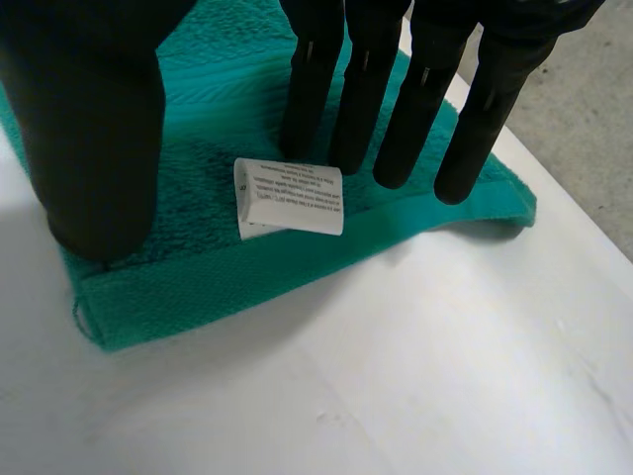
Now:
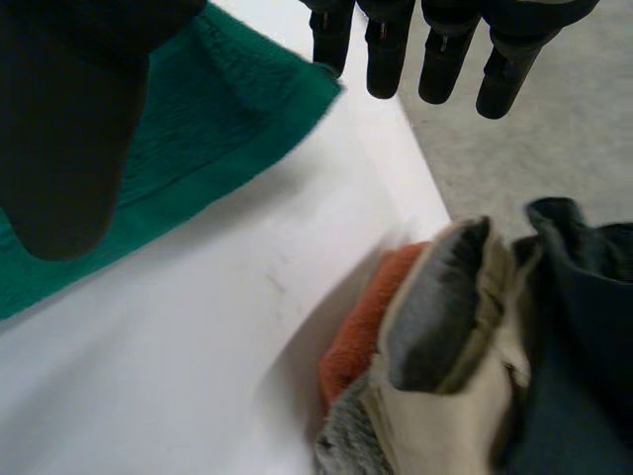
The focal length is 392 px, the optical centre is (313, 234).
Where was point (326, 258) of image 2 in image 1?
[617, 361]
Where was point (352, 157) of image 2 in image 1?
[576, 255]
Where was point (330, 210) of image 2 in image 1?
[592, 310]
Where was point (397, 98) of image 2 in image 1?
[565, 192]
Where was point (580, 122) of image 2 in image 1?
out of view
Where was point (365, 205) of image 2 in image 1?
[609, 300]
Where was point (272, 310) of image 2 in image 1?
[611, 422]
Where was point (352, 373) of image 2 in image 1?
out of view
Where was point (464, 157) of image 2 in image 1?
out of view
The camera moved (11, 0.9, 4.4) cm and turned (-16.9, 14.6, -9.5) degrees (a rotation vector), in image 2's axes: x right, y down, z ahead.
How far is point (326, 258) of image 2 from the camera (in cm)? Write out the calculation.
Same point in image 1: (617, 361)
Lens distortion: small
With the camera's turn undone = (617, 361) rotated by (16.9, -14.6, 9.5) degrees = (458, 264)
Disparity in x = 458 − 326 = 132 px
Pixels from centre = 458 − 313 = 145 px
Depth = (focal length × move right − pixels from centre × move ahead) / disparity = (392 × 11 − 145 × 4.4) / 132 = (4312 − 638) / 132 = 3674 / 132 = 27.8 cm
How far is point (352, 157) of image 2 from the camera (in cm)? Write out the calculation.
Same point in image 1: (576, 255)
Lens distortion: small
With the camera's turn undone = (576, 255) rotated by (16.9, -14.6, 9.5) degrees = (455, 173)
Disparity in x = 455 − 352 = 103 px
Pixels from centre = 455 − 313 = 142 px
Depth = (focal length × move right − pixels from centre × move ahead) / disparity = (392 × 11 − 142 × 4.4) / 103 = (4312 − 624.8) / 103 = 3687.2 / 103 = 35.8 cm
